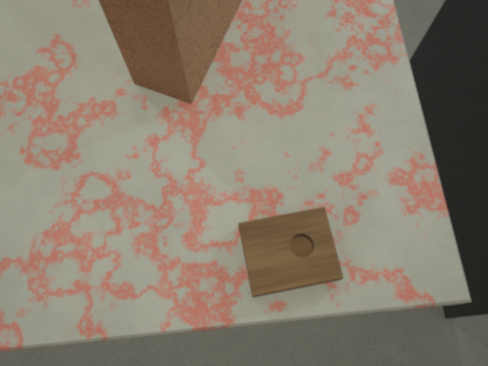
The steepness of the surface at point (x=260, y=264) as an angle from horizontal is 0°.
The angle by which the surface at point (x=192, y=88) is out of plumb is 0°.
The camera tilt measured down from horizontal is 71°.
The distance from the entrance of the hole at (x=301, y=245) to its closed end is 0.8 cm.
